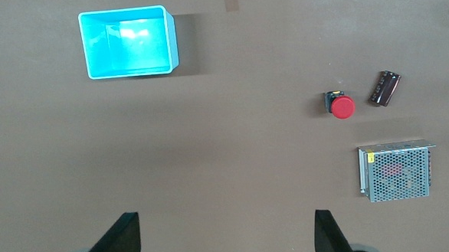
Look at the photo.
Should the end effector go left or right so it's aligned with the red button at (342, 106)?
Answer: right
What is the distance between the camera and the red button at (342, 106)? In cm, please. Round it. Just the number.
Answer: 49
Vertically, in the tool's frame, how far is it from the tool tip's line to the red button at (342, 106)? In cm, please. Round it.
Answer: up by 3
